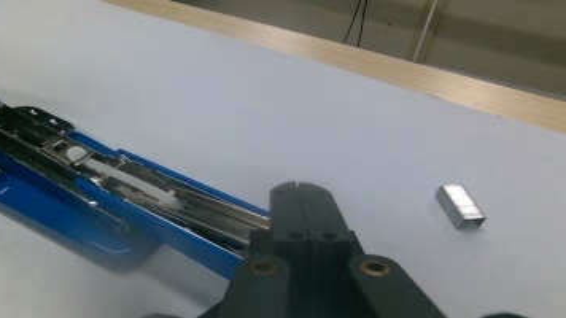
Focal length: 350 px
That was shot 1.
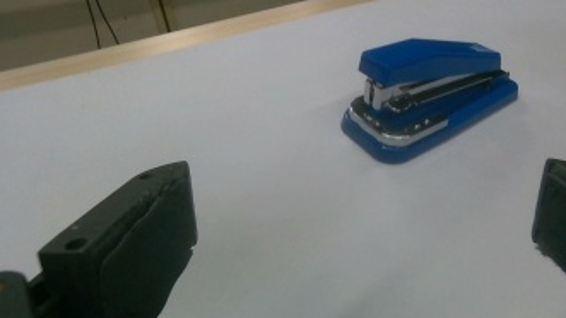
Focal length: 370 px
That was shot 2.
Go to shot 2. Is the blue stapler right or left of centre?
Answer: right
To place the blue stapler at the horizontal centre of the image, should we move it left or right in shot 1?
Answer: right
